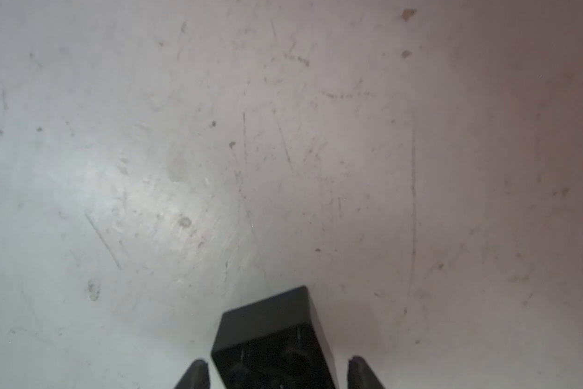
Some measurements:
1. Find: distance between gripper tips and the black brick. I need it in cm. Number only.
1.4
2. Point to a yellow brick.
Not found.
